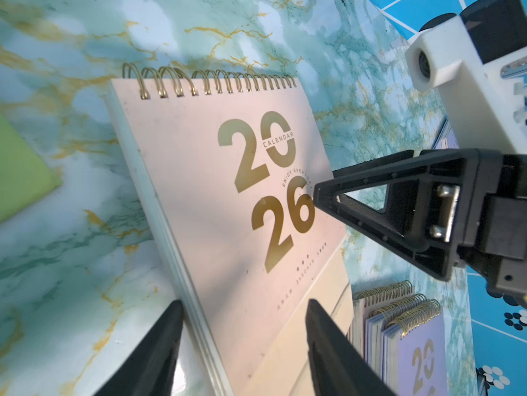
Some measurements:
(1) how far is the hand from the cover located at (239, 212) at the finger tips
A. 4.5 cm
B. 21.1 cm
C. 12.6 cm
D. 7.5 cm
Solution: A.
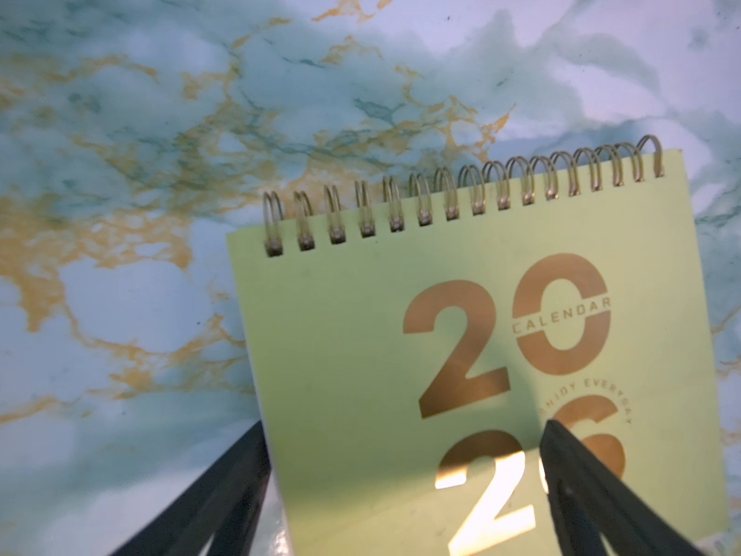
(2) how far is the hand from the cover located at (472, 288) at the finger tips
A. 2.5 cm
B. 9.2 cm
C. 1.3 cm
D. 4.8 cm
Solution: D.
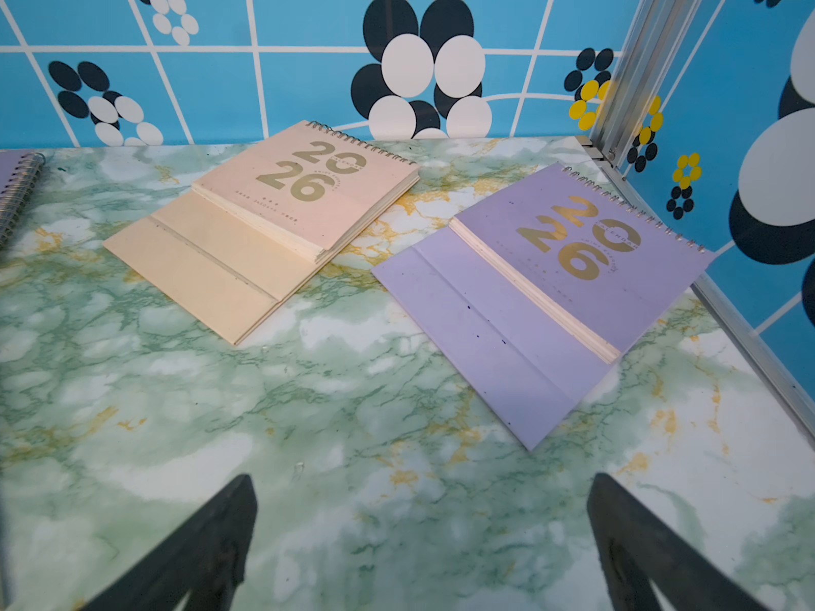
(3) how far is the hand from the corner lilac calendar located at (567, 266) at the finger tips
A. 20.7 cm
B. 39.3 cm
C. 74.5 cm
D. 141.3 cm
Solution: A.
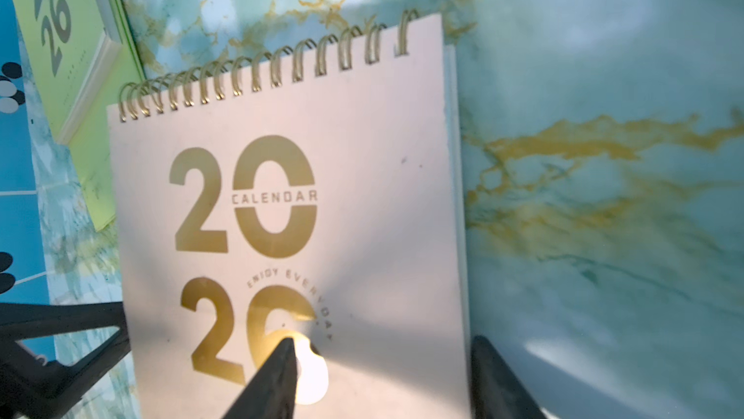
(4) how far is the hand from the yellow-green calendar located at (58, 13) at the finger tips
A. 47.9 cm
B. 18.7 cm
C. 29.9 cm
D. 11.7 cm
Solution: C.
